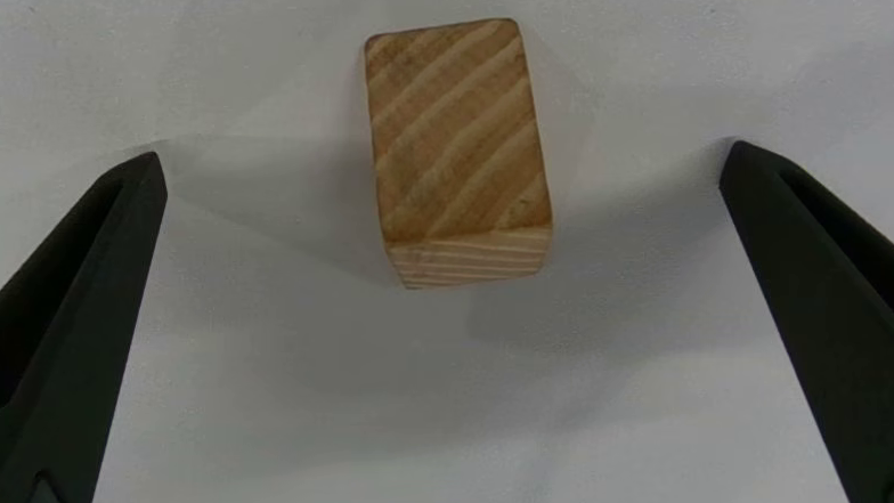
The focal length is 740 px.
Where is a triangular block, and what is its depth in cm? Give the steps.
Pixel: (457, 151)
Endpoints: (373, 166), (541, 142)
Span in pixels = √((541 − 373)² + (166 − 142)²) = 170 px
Physical span ≈ 2.5 cm
Depth = focal length × physical span ÷ span in pixels = 740 × 2.5 ÷ 170 = 10.9 cm
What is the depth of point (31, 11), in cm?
11.7
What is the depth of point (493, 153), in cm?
10.8
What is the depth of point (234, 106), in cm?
12.4
